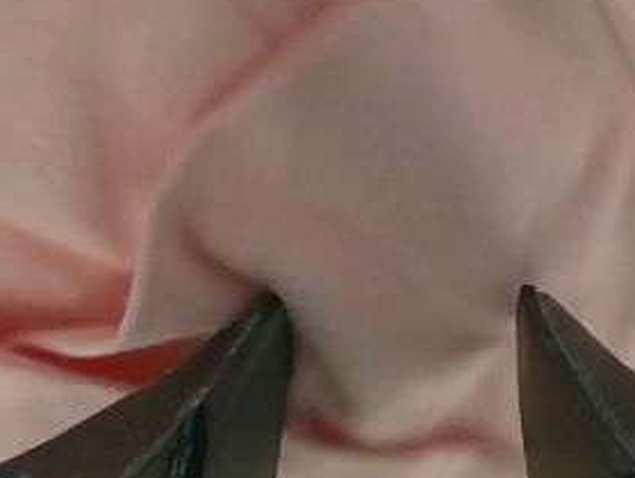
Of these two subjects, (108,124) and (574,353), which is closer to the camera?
(574,353)

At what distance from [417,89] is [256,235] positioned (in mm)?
34

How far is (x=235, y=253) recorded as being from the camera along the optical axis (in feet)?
0.47

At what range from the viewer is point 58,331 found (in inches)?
5.86

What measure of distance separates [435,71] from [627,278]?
52mm

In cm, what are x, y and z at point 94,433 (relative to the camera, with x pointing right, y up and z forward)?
(-2.2, -1.9, 9.2)

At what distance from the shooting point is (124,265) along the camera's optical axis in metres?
0.14

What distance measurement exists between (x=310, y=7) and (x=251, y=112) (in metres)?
0.02

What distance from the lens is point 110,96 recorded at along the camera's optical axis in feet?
0.44

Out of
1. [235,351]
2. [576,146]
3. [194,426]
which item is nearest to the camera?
[194,426]

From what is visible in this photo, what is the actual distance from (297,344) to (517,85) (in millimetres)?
55

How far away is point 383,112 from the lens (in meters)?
0.13

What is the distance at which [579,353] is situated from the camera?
0.360ft

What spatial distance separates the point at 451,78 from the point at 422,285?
0.03 m

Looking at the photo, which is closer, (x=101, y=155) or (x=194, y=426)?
(x=194, y=426)

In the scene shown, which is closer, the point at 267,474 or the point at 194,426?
the point at 194,426

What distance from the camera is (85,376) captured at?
15.0 cm

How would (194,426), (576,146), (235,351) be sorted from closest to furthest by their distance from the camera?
(194,426), (235,351), (576,146)

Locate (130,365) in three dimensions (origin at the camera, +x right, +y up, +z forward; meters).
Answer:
(-0.030, -0.020, 0.150)

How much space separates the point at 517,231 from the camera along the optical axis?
0.14 metres

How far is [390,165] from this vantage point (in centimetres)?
13.8

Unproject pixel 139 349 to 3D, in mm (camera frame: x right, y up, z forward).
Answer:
(-28, -18, 148)

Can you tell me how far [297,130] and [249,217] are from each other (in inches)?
0.61
